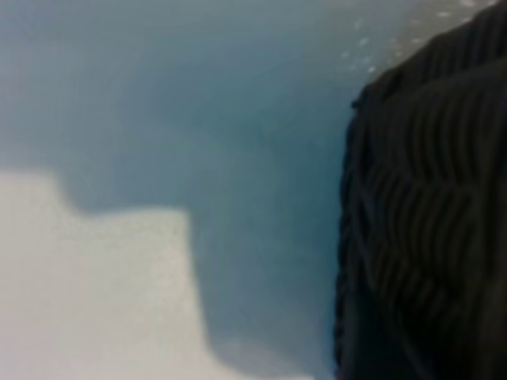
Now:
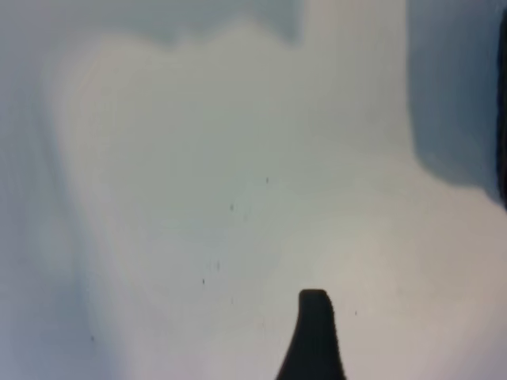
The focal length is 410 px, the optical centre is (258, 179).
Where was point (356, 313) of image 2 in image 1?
out of view
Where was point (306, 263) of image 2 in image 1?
out of view
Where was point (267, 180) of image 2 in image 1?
out of view
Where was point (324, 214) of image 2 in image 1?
out of view
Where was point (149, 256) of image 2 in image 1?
out of view
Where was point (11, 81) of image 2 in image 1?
out of view
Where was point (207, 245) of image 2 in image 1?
out of view
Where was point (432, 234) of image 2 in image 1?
out of view
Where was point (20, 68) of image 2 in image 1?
out of view
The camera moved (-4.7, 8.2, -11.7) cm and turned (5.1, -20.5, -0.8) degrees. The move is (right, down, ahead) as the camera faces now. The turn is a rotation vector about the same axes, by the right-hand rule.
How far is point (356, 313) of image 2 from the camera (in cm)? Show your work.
Match in image 1: out of view, so can't triangulate
Estimated depth ≈ 24.6 cm
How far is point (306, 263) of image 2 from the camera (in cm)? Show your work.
Match in image 1: out of view, so can't triangulate
Estimated depth ≈ 23.8 cm
